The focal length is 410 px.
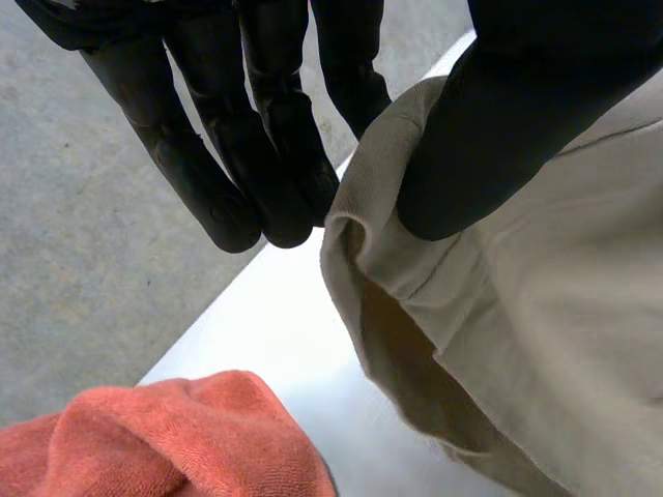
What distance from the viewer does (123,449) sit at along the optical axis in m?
0.229

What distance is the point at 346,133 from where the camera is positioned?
826 mm

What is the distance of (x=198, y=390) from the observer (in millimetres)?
295

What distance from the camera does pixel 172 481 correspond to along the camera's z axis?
22.0 centimetres

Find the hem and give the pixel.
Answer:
(358, 223)

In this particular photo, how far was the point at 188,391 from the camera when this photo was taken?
0.939ft

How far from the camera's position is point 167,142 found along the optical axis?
113 millimetres

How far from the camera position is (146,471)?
0.715 ft

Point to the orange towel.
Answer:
(175, 435)
